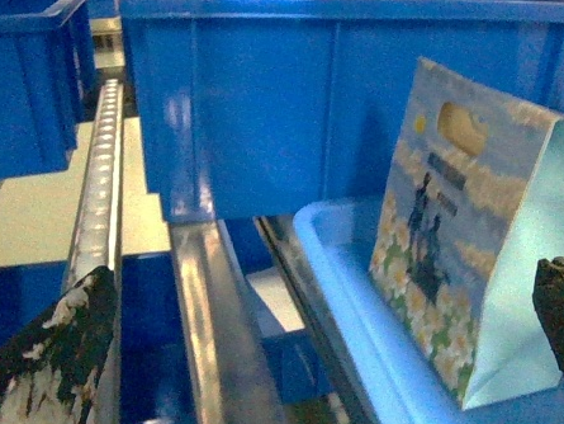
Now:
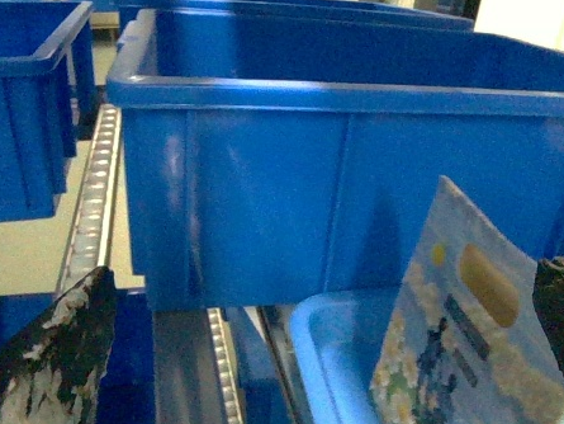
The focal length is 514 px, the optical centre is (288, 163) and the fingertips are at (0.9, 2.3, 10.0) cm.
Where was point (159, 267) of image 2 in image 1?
[172, 181]
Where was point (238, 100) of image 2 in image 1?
[236, 9]
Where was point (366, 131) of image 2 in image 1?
[352, 40]
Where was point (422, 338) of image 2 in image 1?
[411, 200]
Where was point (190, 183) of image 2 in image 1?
[197, 92]
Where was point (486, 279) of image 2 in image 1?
[459, 124]
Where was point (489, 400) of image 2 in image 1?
[467, 219]
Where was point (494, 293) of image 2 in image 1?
[467, 132]
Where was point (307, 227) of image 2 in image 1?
[304, 136]
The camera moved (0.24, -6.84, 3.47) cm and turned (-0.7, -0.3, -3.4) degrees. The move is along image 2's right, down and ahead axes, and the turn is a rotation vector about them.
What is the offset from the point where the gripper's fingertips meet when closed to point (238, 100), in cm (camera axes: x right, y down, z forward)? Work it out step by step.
Same point in image 1: (236, 9)
Lens distortion: small
Without the rotation = (236, 9) rotated by (0.7, 0.3, 3.4) degrees = (248, -1)
Shift in y = -1 − 100 = -101 px
Pixels from centre = -1 − 163 = -164 px
Depth = (focal length × move down − pixels from centre × move ahead) ÷ shift = (514 × (-6.84) − (-164) × 3.47) ÷ (-101) = (-3515.76 − (-569.08)) ÷ (-101) = -2946.68 ÷ (-101) = 29.2 cm
Right of the camera = (x − centre x) × depth ÷ focal length = (238 − 288) × 29.2 ÷ 514 = -2.8 cm
Down from the camera = (y − centre y) × depth ÷ focal length = (100 − 163) × 29.2 ÷ 514 = -3.6 cm
From the fingertips = (right, down, depth) − fingertips = (-2.8, -3.6, 29.2) − (0.9, 2.3, 10.0) = (-3.7, -5.9, 19.2) cm
Would closing now pinch that exact spot? no
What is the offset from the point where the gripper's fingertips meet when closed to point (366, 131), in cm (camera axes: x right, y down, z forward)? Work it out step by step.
Same point in image 1: (352, 40)
Lens distortion: small
Without the rotation = (352, 40) rotated by (0.7, 0.3, 3.4) degrees = (362, 37)
Shift in y = 37 − 131 = -94 px
Pixels from centre = 37 − 163 = -126 px
Depth = (focal length × move down − pixels from centre × move ahead) ÷ shift = (514 × (-6.84) − (-126) × 3.47) ÷ (-94) = (-3515.76 − (-437.22)) ÷ (-94) = -3078.54 ÷ (-94) = 32.8 cm
Right of the camera = (x − centre x) × depth ÷ focal length = (366 − 288) × 32.8 ÷ 514 = 5.0 cm
Down from the camera = (y − centre y) × depth ÷ focal length = (131 − 163) × 32.8 ÷ 514 = -2.0 cm
From the fingertips = (right, down, depth) − fingertips = (5.0, -2.0, 32.8) − (0.9, 2.3, 10.0) = (4.1, -4.3, 22.8) cm
Would closing now pinch that exact spot? no
